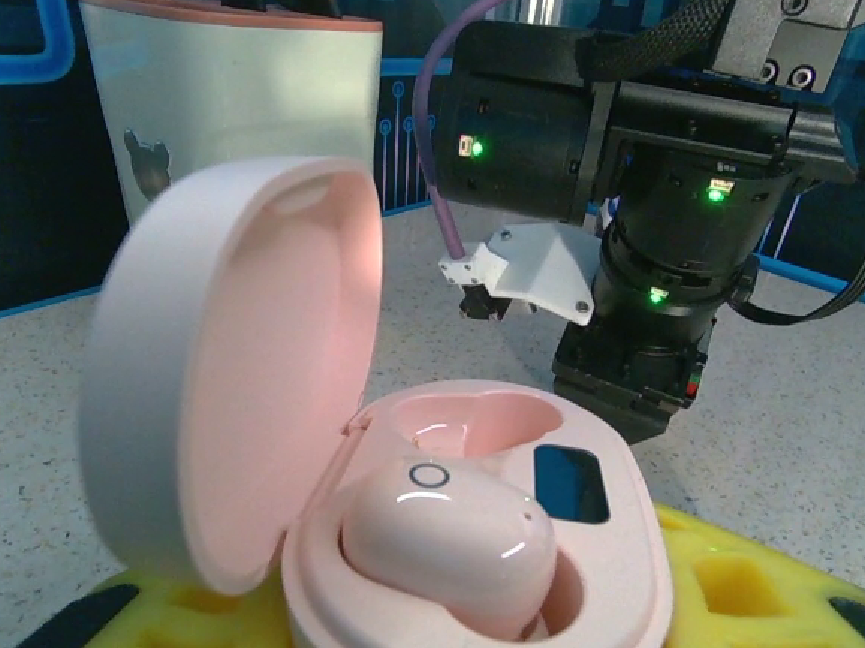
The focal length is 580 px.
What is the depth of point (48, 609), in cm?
21.9
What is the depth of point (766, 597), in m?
0.06
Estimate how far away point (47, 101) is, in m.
0.40
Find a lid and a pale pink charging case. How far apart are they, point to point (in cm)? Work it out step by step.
Lid: at (237, 319), depth ≈ 6.2 cm
Pale pink charging case: at (229, 439), depth ≈ 6.0 cm
Gap across the image ≈ 1.2 cm
Depth gap = 6.2 - 6.0 = 0.2 cm
Total distance = sqrt(gap across the image^2 + depth gap^2) = sqrt(1.2^2 + 0.2^2) = 1.2 cm
